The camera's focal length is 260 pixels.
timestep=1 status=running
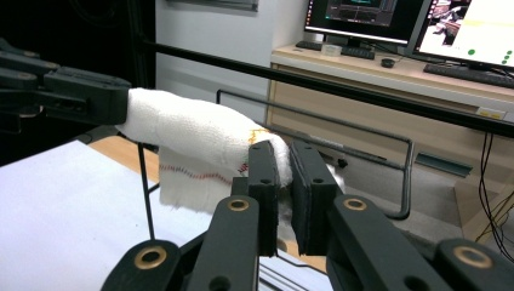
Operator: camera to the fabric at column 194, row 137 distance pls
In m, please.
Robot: 0.13
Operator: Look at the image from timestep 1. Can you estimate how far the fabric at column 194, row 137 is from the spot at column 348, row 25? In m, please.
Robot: 1.66
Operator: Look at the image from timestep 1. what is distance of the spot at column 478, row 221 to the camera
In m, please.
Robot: 1.24
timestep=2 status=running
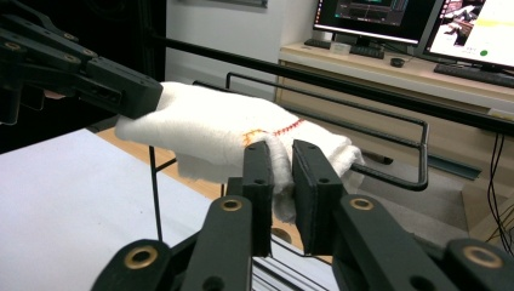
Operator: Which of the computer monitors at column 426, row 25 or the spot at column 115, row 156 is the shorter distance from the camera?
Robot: spot at column 115, row 156
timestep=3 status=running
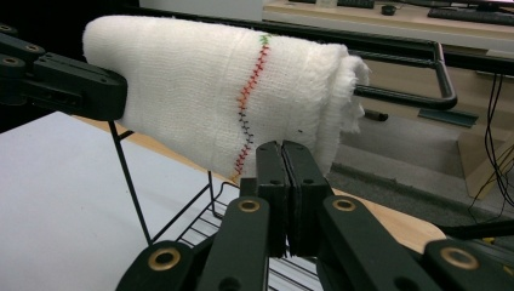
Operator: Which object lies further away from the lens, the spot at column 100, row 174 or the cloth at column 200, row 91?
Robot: spot at column 100, row 174
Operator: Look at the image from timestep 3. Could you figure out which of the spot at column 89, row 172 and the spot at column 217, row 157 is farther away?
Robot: spot at column 89, row 172
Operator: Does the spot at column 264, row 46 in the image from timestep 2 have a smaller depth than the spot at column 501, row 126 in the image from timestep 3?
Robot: No
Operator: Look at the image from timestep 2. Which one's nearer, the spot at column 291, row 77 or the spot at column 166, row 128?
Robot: spot at column 166, row 128
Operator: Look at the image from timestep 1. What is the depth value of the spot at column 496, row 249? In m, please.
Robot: 1.18
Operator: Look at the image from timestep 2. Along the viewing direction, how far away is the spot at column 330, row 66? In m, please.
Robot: 1.26
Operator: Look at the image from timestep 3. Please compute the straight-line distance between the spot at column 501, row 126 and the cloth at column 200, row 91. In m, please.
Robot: 1.39
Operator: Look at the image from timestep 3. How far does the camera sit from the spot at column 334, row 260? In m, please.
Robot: 0.07
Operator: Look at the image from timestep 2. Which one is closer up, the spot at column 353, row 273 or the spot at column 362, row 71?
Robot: spot at column 353, row 273
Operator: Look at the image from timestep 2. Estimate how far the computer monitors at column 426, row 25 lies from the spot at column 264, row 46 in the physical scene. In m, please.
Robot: 0.83
